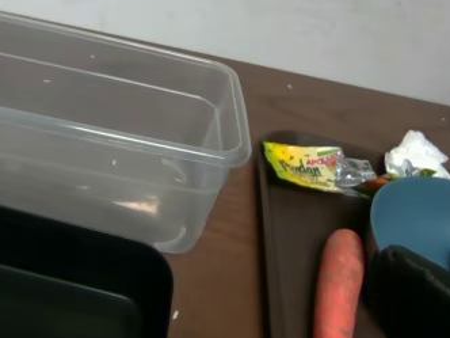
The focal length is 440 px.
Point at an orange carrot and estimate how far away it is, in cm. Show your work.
Pixel: (342, 269)
Edges: (317, 291), (357, 298)
Apparent size = √((357 − 317)² + (298 − 291)²) = 41 px
Real size ≈ 2.6 cm
Distance from the camera = focal length × real size ÷ apparent size = 440 × 2.6 ÷ 41 = 27.9 cm
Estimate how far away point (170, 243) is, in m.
0.304
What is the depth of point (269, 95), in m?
0.555
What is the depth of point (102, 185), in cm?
27.2
